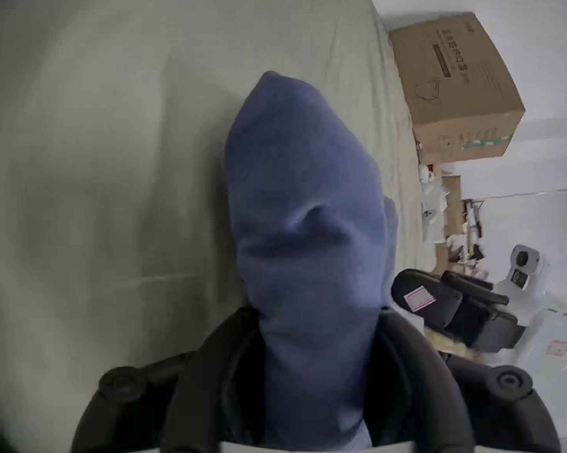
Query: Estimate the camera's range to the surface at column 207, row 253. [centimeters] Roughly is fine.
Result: The surface at column 207, row 253 sits about 9 cm away.
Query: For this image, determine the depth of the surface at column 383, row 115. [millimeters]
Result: That's 317 mm.
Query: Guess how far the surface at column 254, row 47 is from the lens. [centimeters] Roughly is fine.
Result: Approximately 11 cm.
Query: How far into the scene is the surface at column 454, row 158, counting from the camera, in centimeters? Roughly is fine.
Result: Close to 90 cm.
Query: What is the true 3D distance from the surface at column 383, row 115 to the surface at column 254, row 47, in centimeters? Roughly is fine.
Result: It comes to 29 cm.
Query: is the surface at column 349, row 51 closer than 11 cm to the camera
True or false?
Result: False
